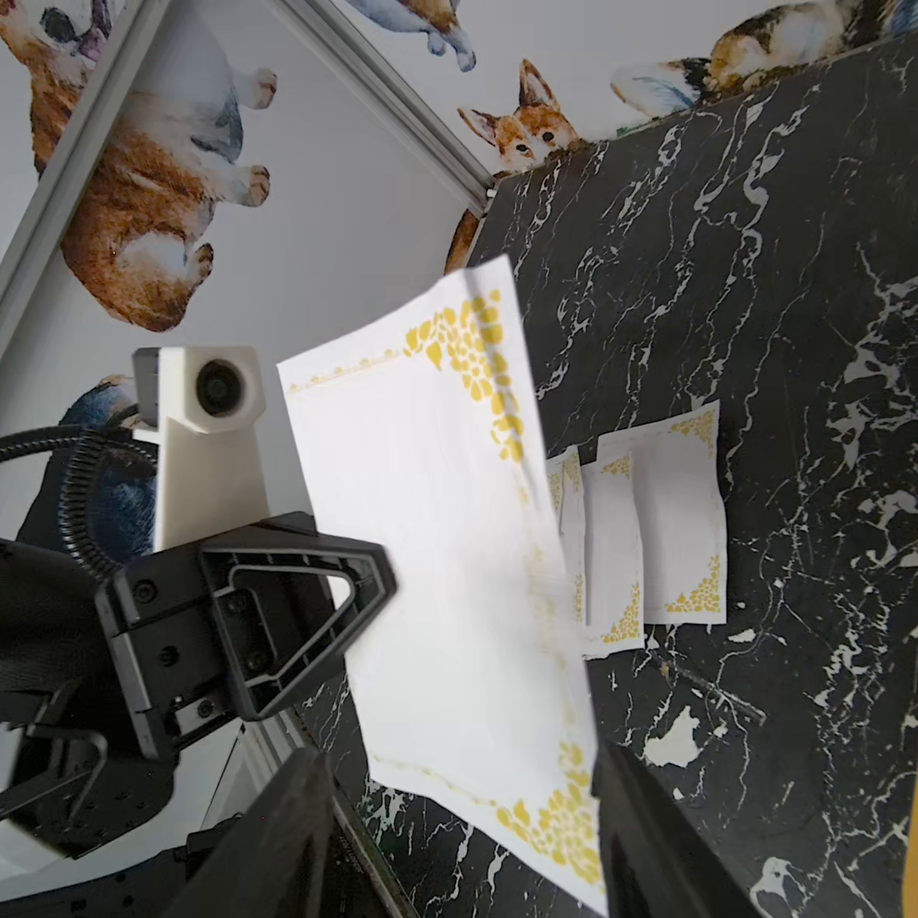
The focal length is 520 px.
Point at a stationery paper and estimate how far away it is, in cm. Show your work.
Pixel: (409, 400)
Edges: (393, 313), (496, 841)
Size in pixels = sqrt((496 - 393)^2 + (841 - 313)^2) = 538 px
Real size: about 14.3 cm
Depth = focal length * real size / size in pixels = 520 * 14.3 / 538 = 13.8 cm
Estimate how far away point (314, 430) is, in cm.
17.4
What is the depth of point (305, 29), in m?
0.608
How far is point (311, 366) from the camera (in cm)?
16.8
